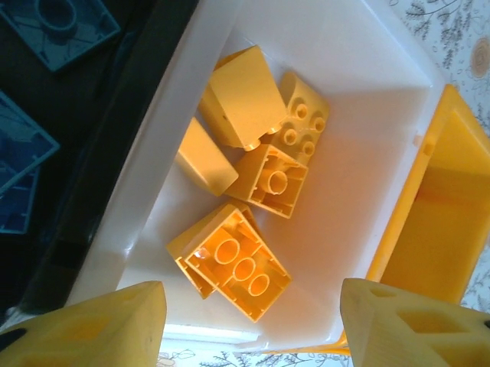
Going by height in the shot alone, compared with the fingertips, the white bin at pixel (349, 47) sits higher.
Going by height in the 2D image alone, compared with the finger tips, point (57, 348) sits lower.
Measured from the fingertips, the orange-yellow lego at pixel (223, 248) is 0.052 m away.
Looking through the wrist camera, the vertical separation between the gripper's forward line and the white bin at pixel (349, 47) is 0.069 m up.
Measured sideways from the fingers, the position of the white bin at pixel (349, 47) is 0.046 m right.
